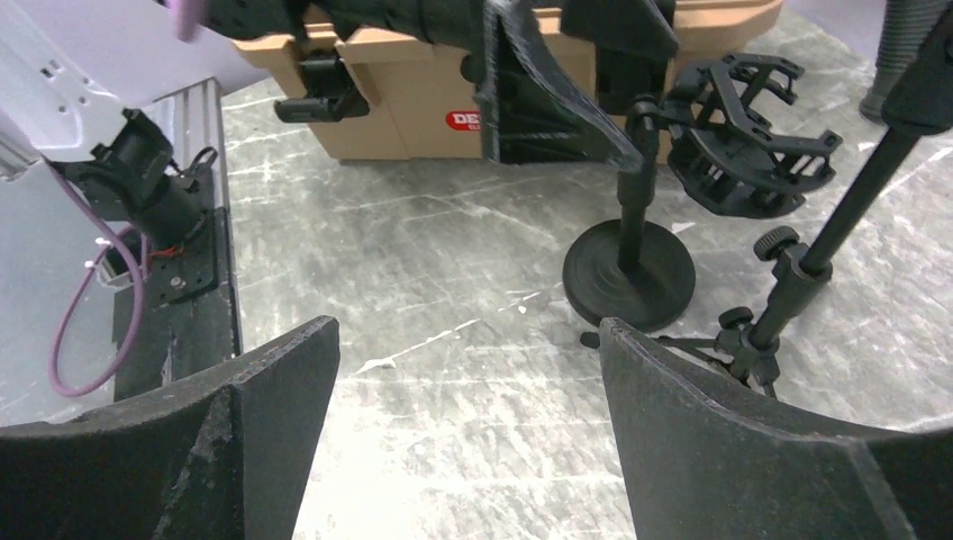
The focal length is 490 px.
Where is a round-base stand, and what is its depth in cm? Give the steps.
Pixel: (643, 297)
Edges: (563, 270), (695, 280)
Apparent span = √((695 - 563)² + (280 - 270)²) = 132 px
Physical span ≈ 10.9 cm
Distance from the camera = focal length × physical span / apparent span = 490 × 10.9 / 132 = 40.5 cm
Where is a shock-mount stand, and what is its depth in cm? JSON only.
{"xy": [918, 111], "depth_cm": 15.1}
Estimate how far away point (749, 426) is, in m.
0.067
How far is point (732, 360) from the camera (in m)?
0.360
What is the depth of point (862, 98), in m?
0.478
